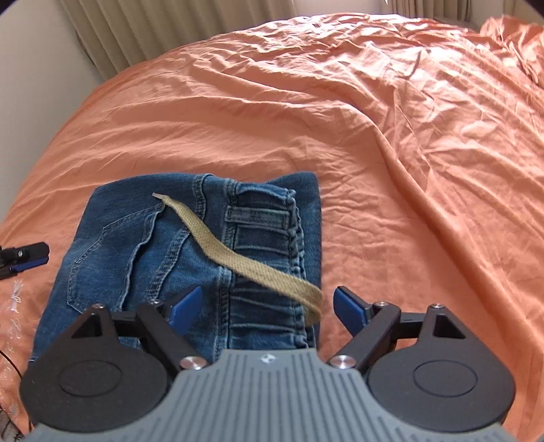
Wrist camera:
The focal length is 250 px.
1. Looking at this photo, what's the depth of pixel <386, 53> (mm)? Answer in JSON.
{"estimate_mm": 405}
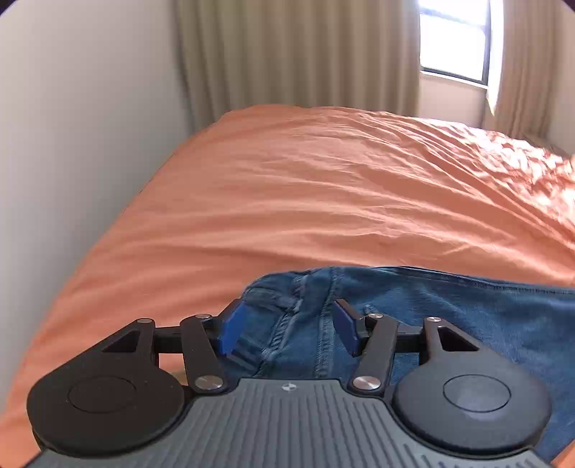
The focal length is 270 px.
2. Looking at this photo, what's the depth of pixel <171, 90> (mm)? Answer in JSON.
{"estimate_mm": 1236}
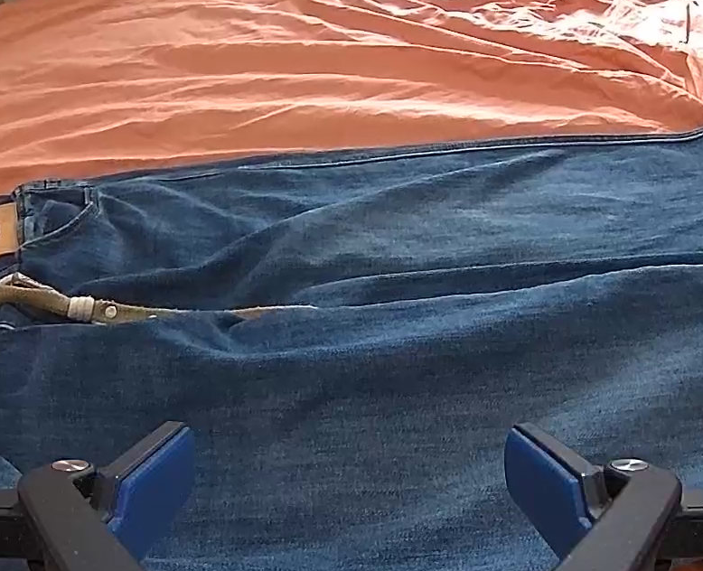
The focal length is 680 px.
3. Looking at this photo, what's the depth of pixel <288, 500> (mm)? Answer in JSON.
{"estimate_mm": 323}
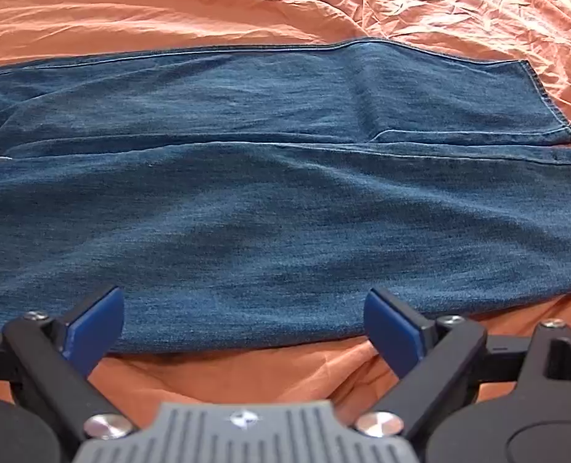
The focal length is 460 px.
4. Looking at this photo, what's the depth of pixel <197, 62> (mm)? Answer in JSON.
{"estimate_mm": 538}
